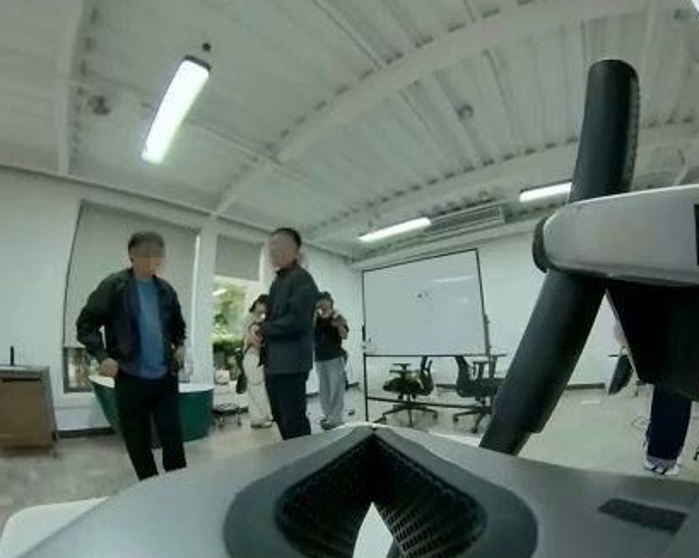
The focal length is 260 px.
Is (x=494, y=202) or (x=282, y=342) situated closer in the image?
(x=282, y=342)

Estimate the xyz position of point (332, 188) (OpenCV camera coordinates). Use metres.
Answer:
(-0.226, -1.169, 3.262)

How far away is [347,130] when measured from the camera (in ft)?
7.429

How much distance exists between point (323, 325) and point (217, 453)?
1605 millimetres

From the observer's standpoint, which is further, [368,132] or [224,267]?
[224,267]

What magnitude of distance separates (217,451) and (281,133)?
2971 millimetres

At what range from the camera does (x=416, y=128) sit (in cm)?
221.9

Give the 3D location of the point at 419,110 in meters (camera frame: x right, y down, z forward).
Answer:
(0.578, -1.473, 1.987)

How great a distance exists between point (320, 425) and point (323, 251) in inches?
123.55

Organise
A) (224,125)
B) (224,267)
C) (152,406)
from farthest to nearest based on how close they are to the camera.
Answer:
1. (224,267)
2. (224,125)
3. (152,406)

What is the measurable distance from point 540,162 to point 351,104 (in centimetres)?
208.7

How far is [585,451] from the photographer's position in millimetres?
1272

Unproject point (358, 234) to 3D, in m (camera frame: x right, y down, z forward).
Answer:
(0.145, -0.781, 4.488)

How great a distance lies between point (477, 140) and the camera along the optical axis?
2301mm

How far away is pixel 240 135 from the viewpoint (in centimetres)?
222.6

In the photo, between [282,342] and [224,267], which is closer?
[282,342]

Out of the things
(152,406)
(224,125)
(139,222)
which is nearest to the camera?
(152,406)

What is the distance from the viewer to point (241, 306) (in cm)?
369.7

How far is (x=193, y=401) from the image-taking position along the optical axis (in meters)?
2.156

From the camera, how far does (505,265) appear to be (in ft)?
12.274

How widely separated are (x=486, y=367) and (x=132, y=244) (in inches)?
126.55

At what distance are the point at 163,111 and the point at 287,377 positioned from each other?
6.407 ft

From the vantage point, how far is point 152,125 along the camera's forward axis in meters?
1.515
